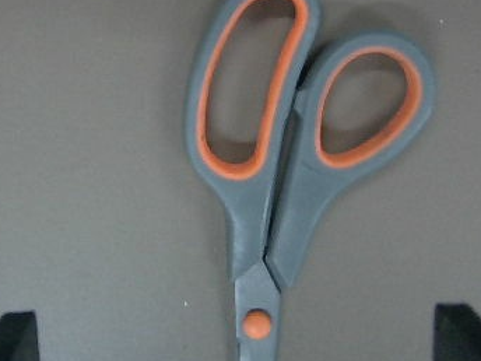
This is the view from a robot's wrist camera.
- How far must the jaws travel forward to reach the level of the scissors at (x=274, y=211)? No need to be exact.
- Something like 0.06 metres.
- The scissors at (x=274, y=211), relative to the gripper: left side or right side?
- Going by the photo, right.
